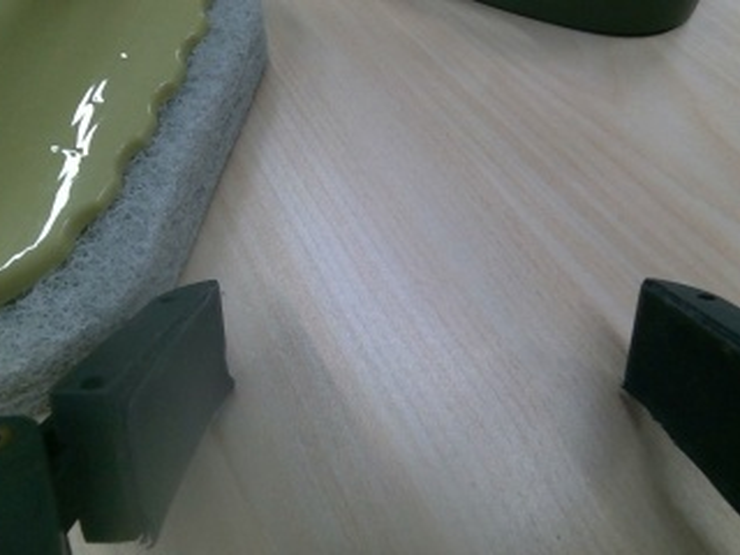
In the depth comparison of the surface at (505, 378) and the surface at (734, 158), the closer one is the surface at (505, 378).
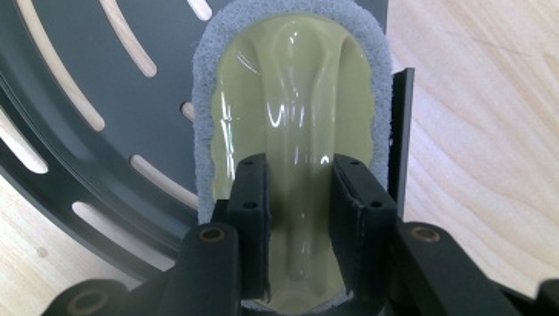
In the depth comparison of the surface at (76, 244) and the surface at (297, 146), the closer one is the surface at (297, 146).
